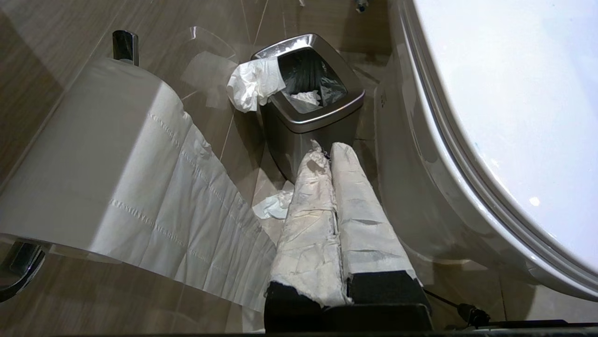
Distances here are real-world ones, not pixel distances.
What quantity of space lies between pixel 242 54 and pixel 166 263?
1.628ft

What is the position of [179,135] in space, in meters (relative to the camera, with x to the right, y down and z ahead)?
(-0.078, -0.024, 0.194)

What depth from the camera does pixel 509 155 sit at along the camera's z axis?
12.89 inches

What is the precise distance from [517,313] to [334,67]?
64.3 centimetres

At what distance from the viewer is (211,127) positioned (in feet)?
1.574

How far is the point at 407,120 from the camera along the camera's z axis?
48.5 centimetres

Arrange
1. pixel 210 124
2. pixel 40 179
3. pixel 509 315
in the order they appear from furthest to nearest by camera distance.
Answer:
pixel 509 315 → pixel 210 124 → pixel 40 179

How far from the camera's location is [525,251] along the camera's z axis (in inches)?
12.20

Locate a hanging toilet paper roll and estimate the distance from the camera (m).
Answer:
(94,154), 0.144 m

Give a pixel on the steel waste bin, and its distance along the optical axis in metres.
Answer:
(310,117), 0.547 metres

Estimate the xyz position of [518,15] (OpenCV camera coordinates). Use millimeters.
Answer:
(309, -223, 423)

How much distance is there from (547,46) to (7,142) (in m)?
0.566

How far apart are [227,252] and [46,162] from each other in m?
0.200

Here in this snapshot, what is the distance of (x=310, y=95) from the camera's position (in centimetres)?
74.1

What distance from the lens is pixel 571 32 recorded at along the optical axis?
1.333 ft

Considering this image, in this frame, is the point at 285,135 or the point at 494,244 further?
the point at 285,135

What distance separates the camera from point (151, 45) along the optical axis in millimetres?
297

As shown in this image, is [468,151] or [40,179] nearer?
[40,179]

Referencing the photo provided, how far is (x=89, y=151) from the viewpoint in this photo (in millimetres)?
144
